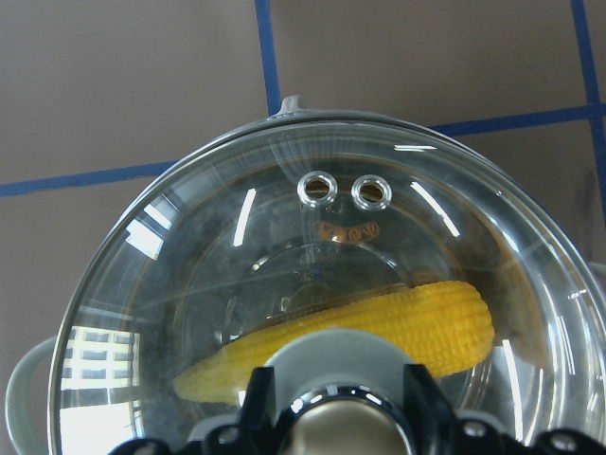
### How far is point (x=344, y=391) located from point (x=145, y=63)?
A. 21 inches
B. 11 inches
B.

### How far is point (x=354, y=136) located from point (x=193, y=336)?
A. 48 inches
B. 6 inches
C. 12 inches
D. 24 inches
B.

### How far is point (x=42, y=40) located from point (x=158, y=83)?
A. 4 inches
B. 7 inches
A.

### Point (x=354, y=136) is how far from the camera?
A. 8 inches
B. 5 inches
A.

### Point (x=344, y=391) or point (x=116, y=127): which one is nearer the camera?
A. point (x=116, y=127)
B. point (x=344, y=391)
B.

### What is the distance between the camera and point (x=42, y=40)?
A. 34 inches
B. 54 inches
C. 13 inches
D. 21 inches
C.

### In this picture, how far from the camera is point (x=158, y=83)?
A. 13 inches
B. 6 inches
A.

